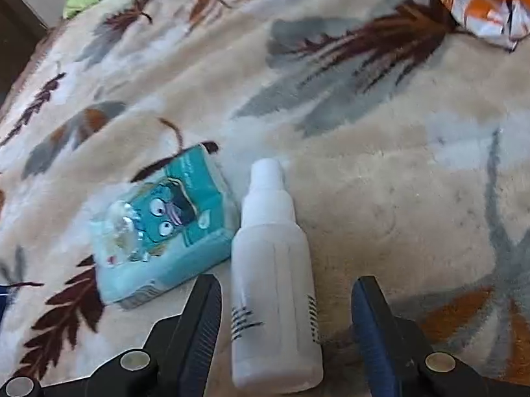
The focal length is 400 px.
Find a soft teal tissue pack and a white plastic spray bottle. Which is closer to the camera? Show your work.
Soft teal tissue pack: pixel (161, 238), depth ≈ 17.0 cm
White plastic spray bottle: pixel (272, 283), depth ≈ 12.3 cm
Depths: 12.3 < 17.0
Closer: white plastic spray bottle
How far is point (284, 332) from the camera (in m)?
0.115
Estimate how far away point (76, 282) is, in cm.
20.3
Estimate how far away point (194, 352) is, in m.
0.086
